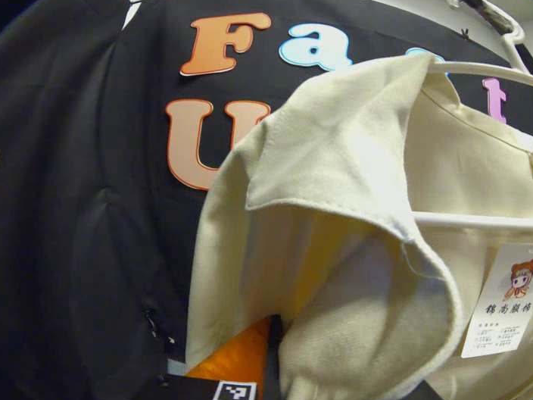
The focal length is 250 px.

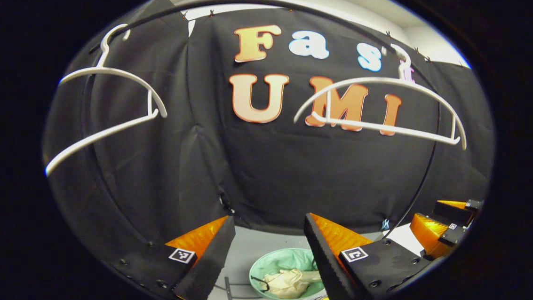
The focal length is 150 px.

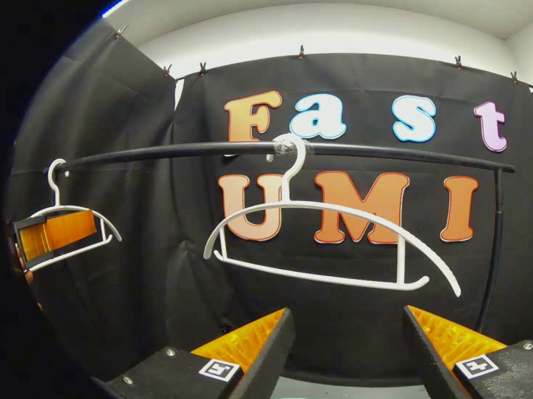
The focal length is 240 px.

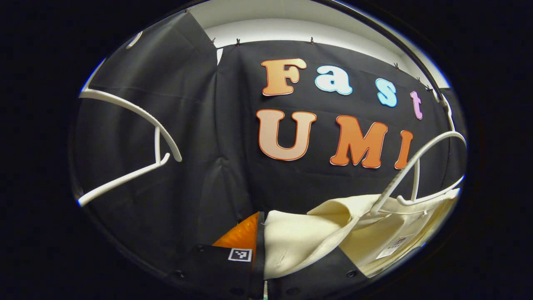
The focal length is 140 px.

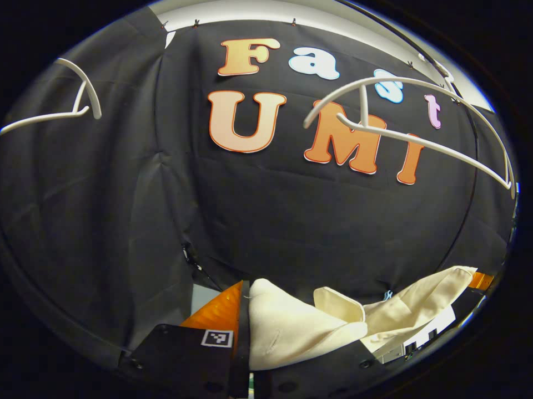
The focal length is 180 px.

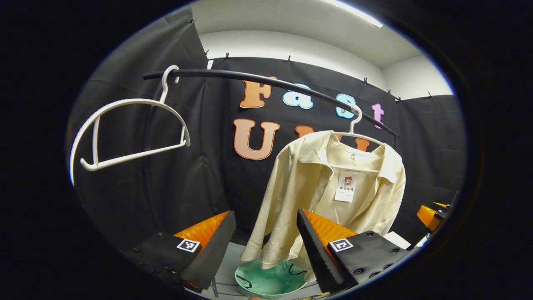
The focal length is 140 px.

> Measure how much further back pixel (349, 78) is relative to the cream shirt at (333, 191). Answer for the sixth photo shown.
24.4in
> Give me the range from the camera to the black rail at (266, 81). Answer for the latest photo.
9.5in
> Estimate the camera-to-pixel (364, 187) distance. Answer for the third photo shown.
34.2in
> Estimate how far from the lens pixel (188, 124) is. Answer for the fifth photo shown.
30.9in
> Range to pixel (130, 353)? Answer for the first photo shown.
27.5in
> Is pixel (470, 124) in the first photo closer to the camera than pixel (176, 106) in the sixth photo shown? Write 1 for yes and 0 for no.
1
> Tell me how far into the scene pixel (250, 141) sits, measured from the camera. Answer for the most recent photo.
39.6in
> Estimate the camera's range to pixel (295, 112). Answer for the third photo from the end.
28.9in
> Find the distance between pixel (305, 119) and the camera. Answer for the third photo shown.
38.3in
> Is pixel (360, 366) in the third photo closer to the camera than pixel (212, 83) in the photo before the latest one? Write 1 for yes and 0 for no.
0
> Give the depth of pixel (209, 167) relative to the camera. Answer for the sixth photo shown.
41.5in
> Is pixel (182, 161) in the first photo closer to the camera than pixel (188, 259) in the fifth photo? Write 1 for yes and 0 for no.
1
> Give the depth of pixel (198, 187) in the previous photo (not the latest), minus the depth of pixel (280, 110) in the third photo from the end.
6.3in
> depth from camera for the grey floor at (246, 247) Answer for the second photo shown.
41.0in
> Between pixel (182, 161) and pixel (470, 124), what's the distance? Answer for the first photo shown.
31.5in
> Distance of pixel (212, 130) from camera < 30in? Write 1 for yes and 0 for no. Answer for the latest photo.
0
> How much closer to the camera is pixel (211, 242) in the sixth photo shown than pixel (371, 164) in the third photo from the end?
22.7in
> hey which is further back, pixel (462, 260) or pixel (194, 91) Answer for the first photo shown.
pixel (194, 91)
